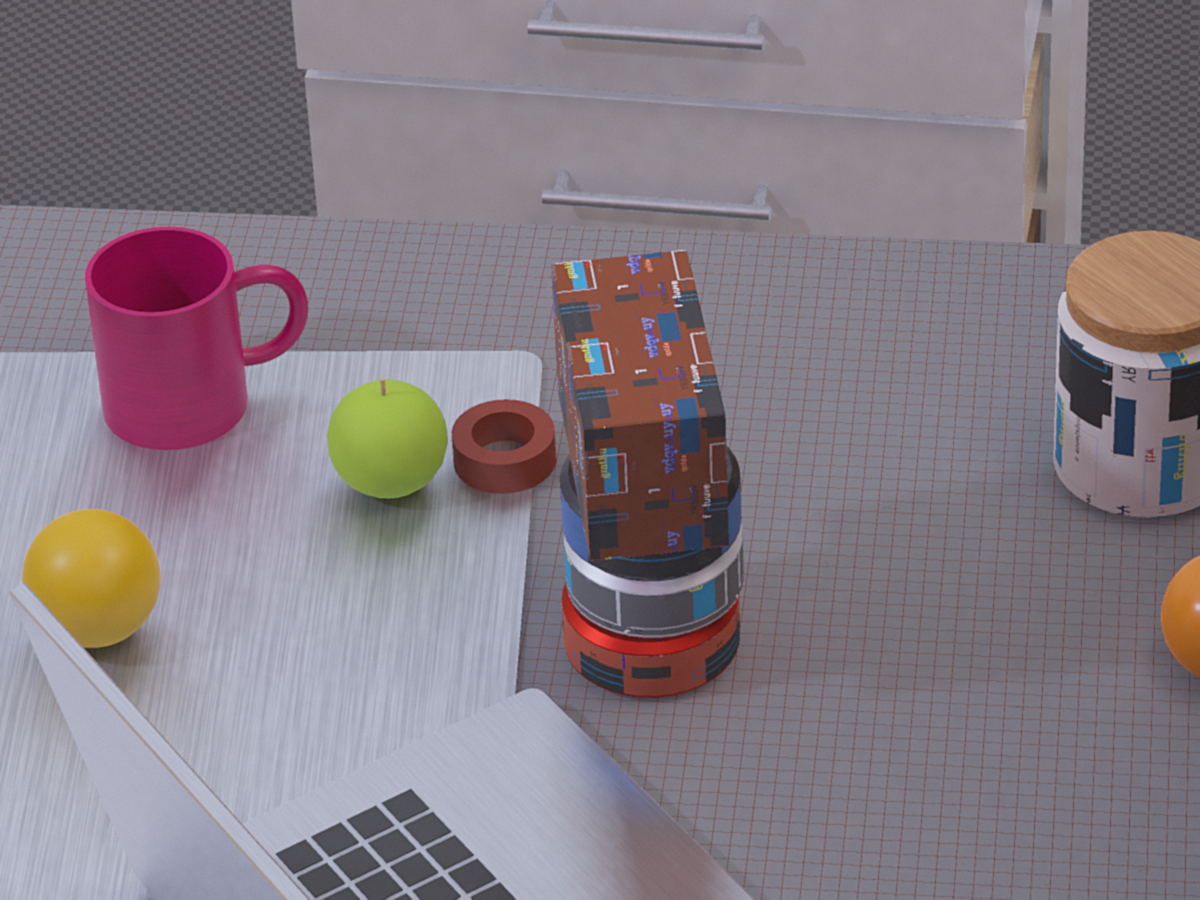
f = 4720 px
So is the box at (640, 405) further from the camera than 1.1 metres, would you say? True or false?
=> true
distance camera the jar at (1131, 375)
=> The jar at (1131, 375) is at a depth of 2.27 metres.
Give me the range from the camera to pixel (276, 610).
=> The camera sees pixel (276, 610) at a depth of 2.30 metres.
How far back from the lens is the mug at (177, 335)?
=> The mug at (177, 335) is at a depth of 2.36 metres.
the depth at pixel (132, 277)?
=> The scene depth at pixel (132, 277) is 2.41 metres.
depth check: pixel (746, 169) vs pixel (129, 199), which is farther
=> For pixel (746, 169) versus pixel (129, 199), the deeper object is pixel (129, 199).
